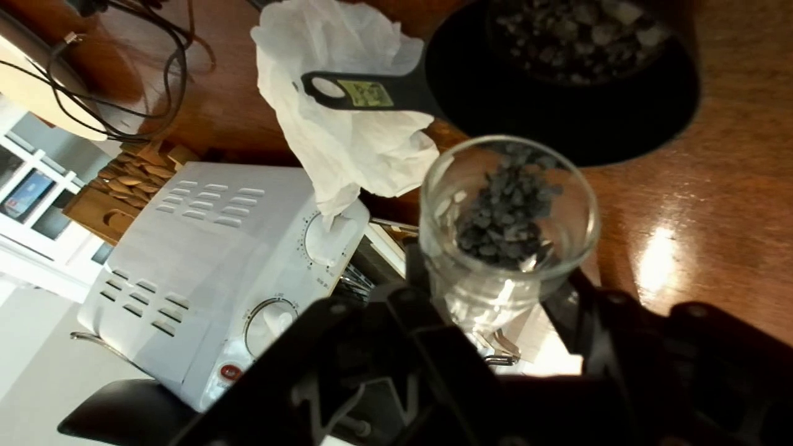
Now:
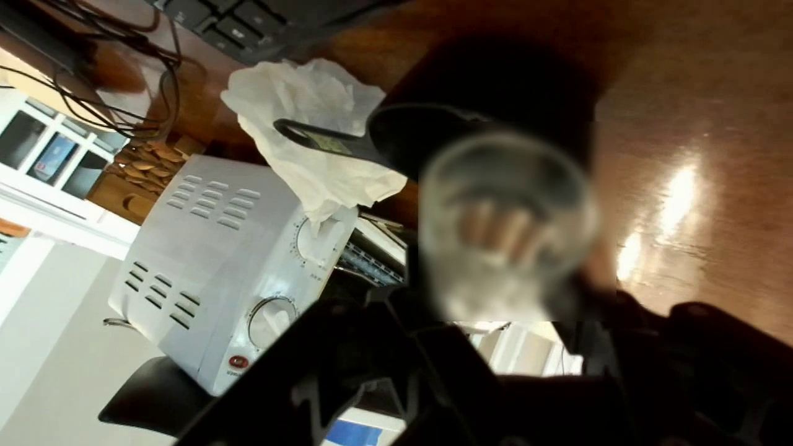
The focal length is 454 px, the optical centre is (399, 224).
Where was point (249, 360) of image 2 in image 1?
[242, 370]
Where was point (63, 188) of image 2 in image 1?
[33, 227]
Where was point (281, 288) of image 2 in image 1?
[285, 289]
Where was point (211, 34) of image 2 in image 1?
out of view
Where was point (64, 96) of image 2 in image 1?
[57, 91]
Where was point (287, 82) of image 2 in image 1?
[326, 19]
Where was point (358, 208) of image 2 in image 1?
[369, 211]
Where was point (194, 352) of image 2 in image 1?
[178, 361]
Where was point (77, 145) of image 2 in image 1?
[53, 182]
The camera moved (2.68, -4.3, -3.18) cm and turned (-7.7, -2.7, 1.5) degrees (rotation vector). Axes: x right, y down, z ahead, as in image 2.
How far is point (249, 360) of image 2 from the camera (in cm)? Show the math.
In image 1: (242, 370)
Lens distortion: small
Corrected for the turn = (242, 370) rotated by (7.7, 2.7, -1.5) degrees = (273, 307)
Shift in y = 307 − 360 = -53 px
Pixels from centre = 307 − 224 = 83 px
Depth = (focal length × move down − pixels from centre × move ahead) ÷ shift = (454 × (-4.3) − 83 × (-3.18)) ÷ (-53) = (-1952.2 − (-263.94)) ÷ (-53) = -1688.26 ÷ (-53) = 31.9 cm
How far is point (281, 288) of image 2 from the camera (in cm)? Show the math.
In image 1: (285, 289)
Lens distortion: small
Corrected for the turn = (285, 289) rotated by (7.7, 2.7, -1.5) degrees = (309, 230)
Shift in y = 230 − 288 = -58 px
Pixels from centre = 230 − 224 = 6 px
Depth = (focal length × move down − pixels from centre × move ahead) ÷ shift = (454 × (-4.3) − 6 × (-3.18)) ÷ (-58) = (-1952.2 − (-19.08)) ÷ (-58) = -1933.12 ÷ (-58) = 33.3 cm
